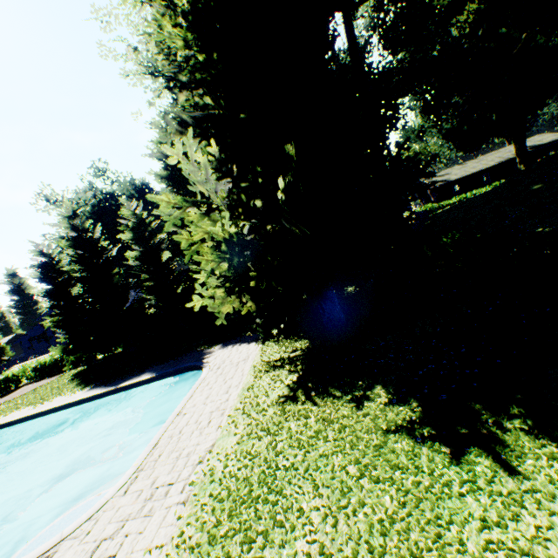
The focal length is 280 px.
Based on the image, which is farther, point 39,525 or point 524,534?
point 39,525

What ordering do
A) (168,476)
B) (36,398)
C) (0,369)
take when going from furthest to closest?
(0,369) > (36,398) > (168,476)

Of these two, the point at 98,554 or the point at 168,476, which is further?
the point at 168,476

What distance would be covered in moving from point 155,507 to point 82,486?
9029 millimetres

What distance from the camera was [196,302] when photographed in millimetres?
10969

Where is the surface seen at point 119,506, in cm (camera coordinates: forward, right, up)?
(672, -386, -547)

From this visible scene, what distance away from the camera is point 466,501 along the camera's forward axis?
4.13 meters

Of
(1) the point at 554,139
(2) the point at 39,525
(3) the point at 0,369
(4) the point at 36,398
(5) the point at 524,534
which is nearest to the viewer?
(5) the point at 524,534

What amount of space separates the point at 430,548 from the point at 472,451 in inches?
71.0

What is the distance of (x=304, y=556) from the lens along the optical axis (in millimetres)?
4227

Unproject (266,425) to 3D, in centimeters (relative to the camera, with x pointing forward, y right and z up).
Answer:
(770, -35, -405)

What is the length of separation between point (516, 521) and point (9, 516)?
1862 cm

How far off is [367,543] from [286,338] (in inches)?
396

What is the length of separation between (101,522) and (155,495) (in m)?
1.25

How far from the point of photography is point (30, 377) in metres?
30.2

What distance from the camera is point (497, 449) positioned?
470cm

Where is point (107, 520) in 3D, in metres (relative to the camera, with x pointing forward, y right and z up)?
(6.39, -3.92, -5.54)

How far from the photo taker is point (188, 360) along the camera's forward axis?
16.5 metres

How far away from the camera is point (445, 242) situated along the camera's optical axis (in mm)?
15508

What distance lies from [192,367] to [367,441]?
11759 mm

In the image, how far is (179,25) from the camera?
28.6 feet

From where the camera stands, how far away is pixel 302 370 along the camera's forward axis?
9984mm

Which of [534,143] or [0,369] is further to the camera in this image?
[0,369]
